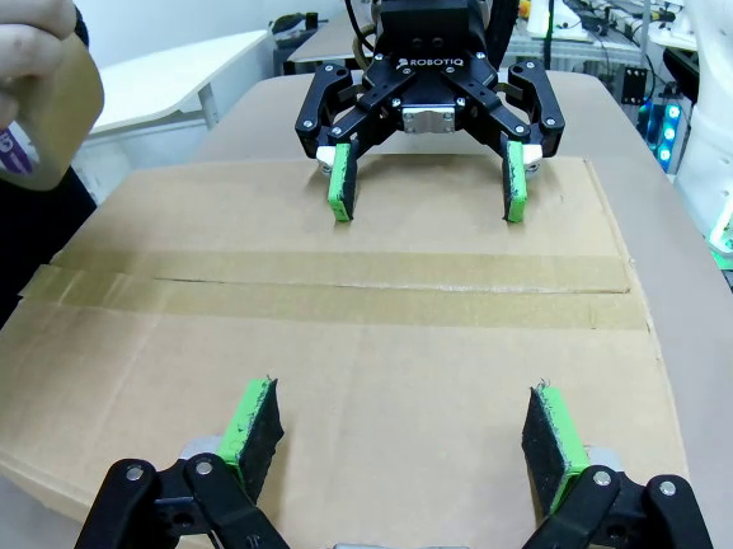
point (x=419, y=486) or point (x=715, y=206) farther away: point (x=715, y=206)
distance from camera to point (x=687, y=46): 122 centimetres
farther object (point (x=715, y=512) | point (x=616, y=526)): point (x=715, y=512)
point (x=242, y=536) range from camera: 8 centimetres
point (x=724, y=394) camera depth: 24 centimetres
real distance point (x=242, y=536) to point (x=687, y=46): 186 centimetres
